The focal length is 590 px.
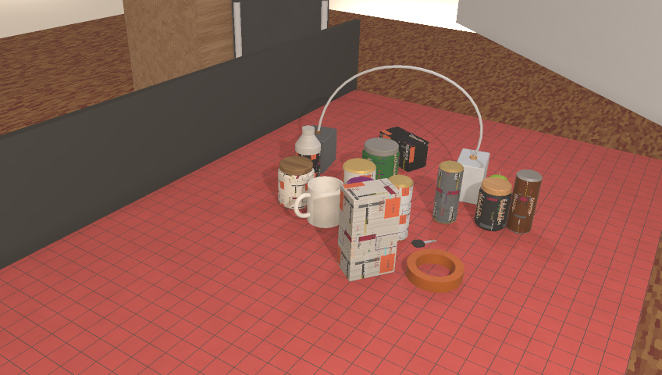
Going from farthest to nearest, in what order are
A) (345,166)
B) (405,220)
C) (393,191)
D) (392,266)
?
(345,166), (405,220), (392,266), (393,191)

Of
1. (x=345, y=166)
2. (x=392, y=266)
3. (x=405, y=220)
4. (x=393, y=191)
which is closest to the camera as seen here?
(x=393, y=191)

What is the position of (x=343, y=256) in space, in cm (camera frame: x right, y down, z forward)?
(2.3, 13.1, 111.8)

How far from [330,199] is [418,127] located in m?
0.654

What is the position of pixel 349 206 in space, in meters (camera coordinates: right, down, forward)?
(0.033, 0.034, 1.049)

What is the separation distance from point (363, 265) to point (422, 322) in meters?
0.157

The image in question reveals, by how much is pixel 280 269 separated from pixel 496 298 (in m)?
0.408

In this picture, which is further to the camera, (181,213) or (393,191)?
(181,213)

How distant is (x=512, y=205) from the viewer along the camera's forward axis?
4.134ft

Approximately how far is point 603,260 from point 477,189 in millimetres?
308

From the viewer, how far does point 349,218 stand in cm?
105.7

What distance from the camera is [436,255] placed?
1156 millimetres

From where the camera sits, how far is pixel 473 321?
101.8 cm

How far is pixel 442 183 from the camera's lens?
4.133 feet

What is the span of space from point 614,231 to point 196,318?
35.97 inches

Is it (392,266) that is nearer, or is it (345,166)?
(392,266)

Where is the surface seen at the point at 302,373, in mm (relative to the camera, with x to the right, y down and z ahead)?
(-44, 285, 899)

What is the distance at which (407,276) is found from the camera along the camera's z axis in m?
1.118

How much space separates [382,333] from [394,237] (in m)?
0.191

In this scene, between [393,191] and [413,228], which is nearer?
[393,191]

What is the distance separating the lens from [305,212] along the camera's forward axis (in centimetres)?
132.9

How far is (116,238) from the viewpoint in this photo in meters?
1.210

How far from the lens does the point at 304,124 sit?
5.883 feet
